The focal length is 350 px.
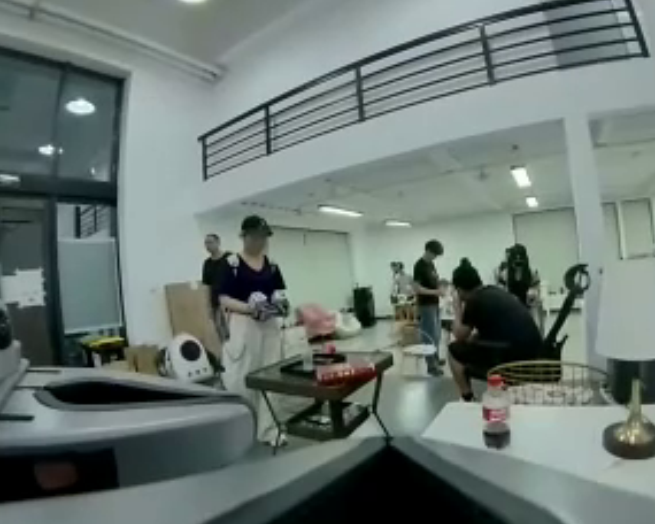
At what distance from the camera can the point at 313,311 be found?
7.149 m

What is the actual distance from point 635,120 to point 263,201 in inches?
190.46

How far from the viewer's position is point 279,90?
4.709 m

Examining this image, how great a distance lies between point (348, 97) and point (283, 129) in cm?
107.6

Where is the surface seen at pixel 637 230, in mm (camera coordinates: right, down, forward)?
(6143, -685, 5289)

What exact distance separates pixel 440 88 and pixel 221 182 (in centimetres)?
343.8

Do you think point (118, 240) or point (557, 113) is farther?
point (118, 240)

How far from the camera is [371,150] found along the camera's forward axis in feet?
12.049

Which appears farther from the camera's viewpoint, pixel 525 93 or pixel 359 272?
pixel 359 272

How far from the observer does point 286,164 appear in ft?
14.527

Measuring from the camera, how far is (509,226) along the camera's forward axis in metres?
6.338

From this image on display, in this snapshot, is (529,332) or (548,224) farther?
(548,224)

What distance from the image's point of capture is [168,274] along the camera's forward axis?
517.2cm

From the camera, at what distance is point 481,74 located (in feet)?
10.011

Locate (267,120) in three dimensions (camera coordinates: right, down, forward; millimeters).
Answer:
(-867, -1972, 4737)

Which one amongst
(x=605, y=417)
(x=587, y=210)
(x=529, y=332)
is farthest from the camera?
(x=587, y=210)

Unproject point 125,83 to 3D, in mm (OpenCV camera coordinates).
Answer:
(-3251, -2778, 4932)

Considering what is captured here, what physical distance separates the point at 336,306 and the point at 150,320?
408.3 cm

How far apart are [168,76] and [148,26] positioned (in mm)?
866

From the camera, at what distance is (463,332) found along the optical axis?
7.136ft

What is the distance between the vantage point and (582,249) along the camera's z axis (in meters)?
2.411

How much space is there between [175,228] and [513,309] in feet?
16.118

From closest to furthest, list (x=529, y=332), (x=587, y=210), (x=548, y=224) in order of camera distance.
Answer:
(x=529, y=332), (x=587, y=210), (x=548, y=224)
